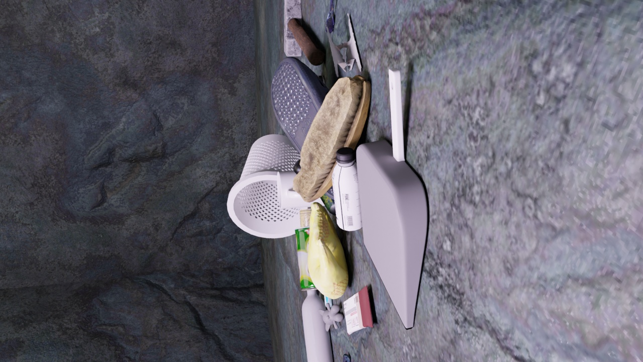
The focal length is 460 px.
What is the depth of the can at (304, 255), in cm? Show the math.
Opposite edges: (301, 228), (308, 289)
Real size: about 11.8 cm
Size in pixels = sqrt((308 - 301)^2 + (289 - 228)^2) = 61 px
Depth = focal length * real size / size in pixels = 460 * 11.8 / 61 = 89.0 cm
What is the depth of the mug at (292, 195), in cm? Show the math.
Opposite edges: (292, 170), (292, 207)
Real size: about 7.1 cm
Size in pixels = 207 - 170 = 37 px
Depth = focal length * real size / size in pixels = 460 * 7.1 / 37 = 88.3 cm
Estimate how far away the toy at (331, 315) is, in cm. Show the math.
Opposite edges: (327, 303), (336, 328)
Real size: about 5.1 cm
Size in pixels = sqrt((336 - 327)^2 + (328 - 303)^2) = 27 px
Depth = focal length * real size / size in pixels = 460 * 5.1 / 27 = 86.9 cm
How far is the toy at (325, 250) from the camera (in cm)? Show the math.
Opposite edges: (313, 202), (335, 299)
Real size: about 16.6 cm
Size in pixels = sqrt((335 - 313)^2 + (299 - 202)^2) = 99 px
Depth = focal length * real size / size in pixels = 460 * 16.6 / 99 = 77.1 cm
